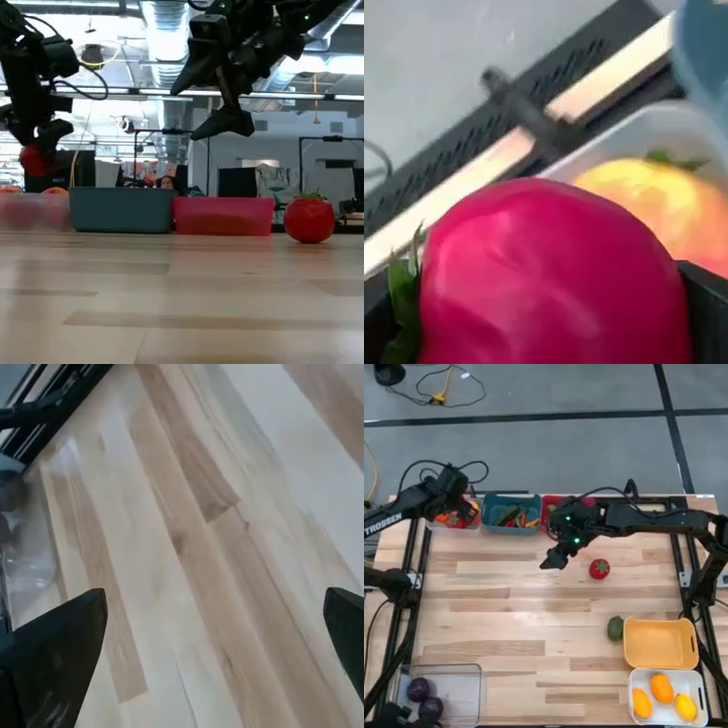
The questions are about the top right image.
Q1. Relative to the red tomato @ <541, 317>, how far back does the spot at <661, 152> sit in centimeters? Digits only.
A1. 11.8

Q2. Find out if the orange-yellow fruit @ <669, 211> is farther than 10 cm from the camera
True or false?
A2. True

Q3. Please tell me the depth of the spot at <693, 95> as seen from the camera. (in centimeters) Digits only.
A3. 17.1

